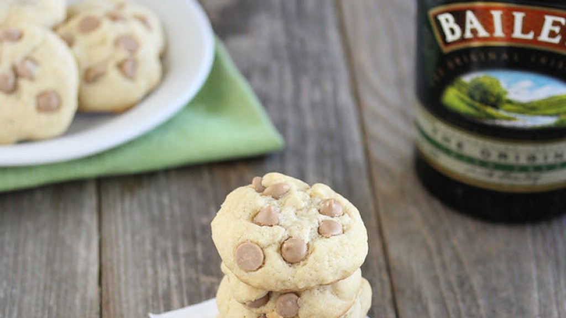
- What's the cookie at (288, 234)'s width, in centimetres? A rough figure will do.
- 5 centimetres.
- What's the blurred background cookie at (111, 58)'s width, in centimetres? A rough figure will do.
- 5 centimetres.
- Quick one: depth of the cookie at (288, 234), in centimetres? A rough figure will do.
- 42 centimetres.
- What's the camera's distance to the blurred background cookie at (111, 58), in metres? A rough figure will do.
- 0.56 metres.
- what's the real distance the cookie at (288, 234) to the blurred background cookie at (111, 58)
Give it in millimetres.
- 183 millimetres.
